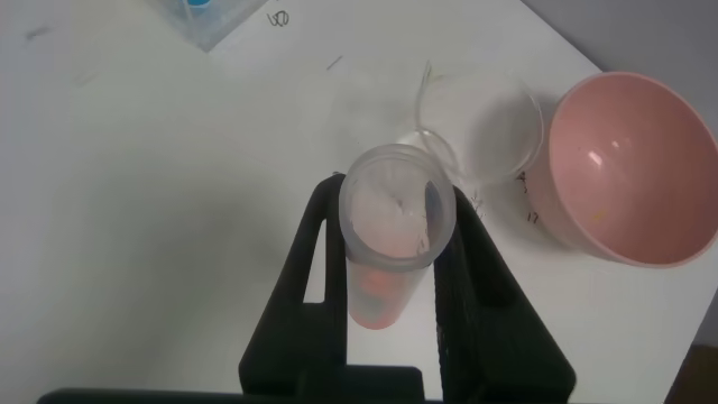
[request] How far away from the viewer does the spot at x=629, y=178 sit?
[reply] Approximately 318 millimetres
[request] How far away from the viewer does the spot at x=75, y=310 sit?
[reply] Approximately 247 millimetres
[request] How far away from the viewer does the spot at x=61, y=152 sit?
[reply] Approximately 265 millimetres
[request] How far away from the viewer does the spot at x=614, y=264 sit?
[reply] Approximately 326 millimetres
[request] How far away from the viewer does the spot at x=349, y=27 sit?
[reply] Approximately 326 millimetres
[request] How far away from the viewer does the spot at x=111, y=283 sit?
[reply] Approximately 254 millimetres
